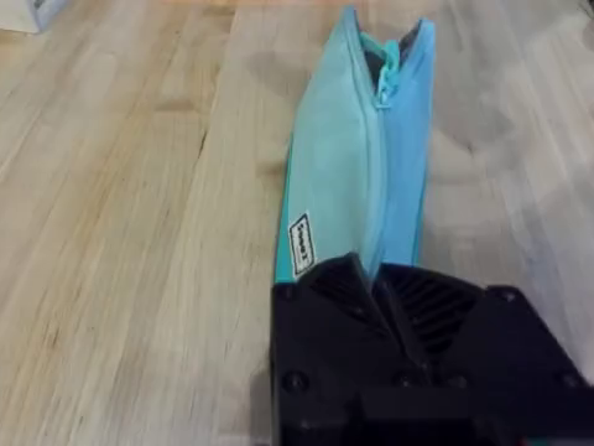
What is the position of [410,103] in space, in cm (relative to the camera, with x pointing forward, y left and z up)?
(23.7, -5.8, 6.1)

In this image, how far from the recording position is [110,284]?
274 mm

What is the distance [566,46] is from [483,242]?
10.87 inches

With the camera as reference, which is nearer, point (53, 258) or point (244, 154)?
point (53, 258)

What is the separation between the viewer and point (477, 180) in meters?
0.350

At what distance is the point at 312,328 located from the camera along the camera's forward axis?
128mm

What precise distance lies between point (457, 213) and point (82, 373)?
26.4cm

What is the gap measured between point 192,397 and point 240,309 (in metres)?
0.057

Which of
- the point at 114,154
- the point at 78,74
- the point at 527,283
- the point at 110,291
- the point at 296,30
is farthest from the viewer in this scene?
the point at 296,30

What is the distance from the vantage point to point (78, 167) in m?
0.326

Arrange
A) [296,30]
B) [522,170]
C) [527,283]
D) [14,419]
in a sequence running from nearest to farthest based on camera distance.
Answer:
[14,419]
[527,283]
[522,170]
[296,30]

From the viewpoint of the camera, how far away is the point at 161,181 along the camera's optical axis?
325 mm

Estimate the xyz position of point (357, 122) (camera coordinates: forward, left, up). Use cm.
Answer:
(23.1, -3.0, 5.1)

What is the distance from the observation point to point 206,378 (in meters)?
0.246

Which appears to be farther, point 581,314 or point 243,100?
point 243,100

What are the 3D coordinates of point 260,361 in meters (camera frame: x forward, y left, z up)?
(0.255, 0.021, -0.078)

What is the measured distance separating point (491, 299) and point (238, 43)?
1.205 feet

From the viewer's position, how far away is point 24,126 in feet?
1.138

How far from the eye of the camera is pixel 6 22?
413 millimetres

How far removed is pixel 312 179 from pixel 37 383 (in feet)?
0.611

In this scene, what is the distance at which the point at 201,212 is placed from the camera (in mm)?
311

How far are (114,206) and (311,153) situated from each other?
149 millimetres

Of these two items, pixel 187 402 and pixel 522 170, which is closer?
pixel 187 402
